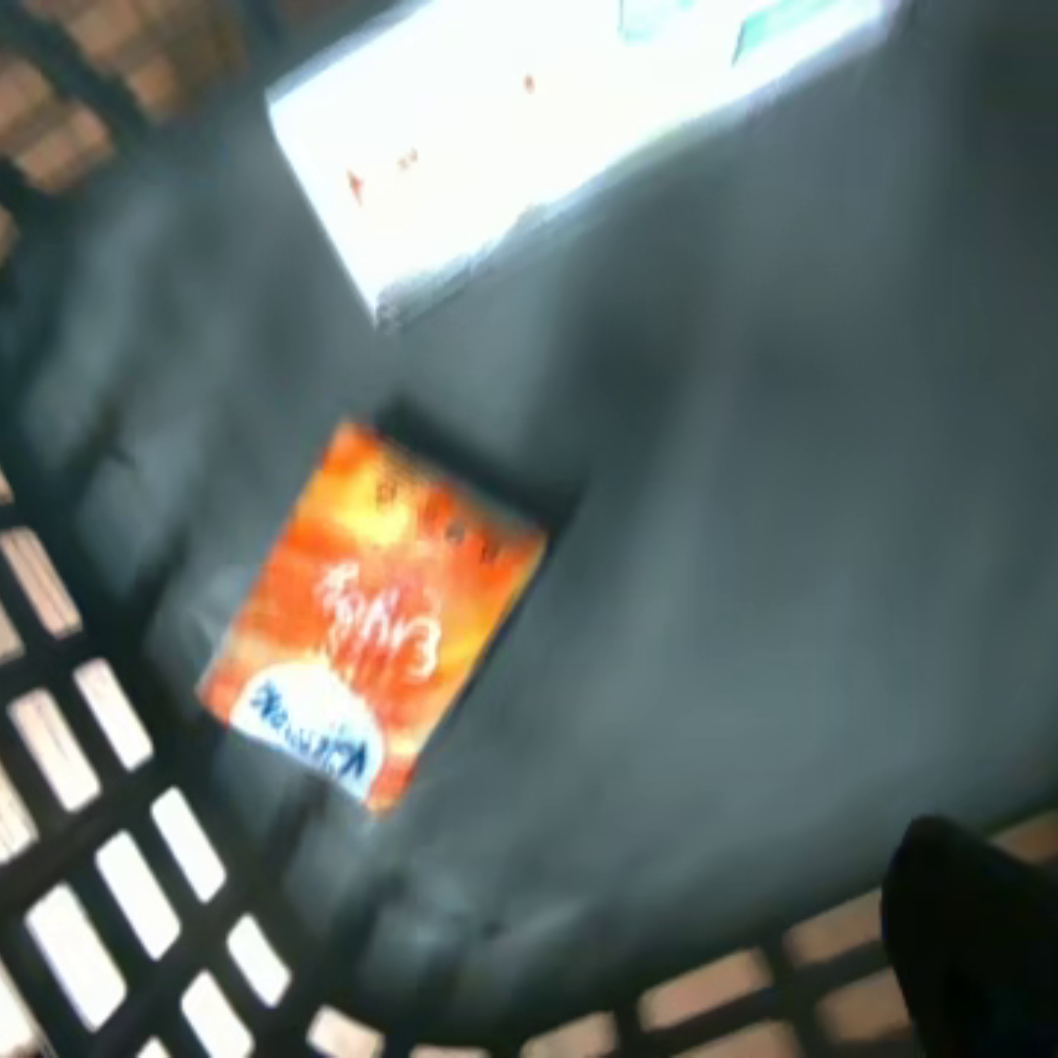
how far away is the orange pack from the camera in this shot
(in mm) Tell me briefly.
Its depth is about 204 millimetres.
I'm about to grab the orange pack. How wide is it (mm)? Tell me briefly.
Probably around 51 millimetres.
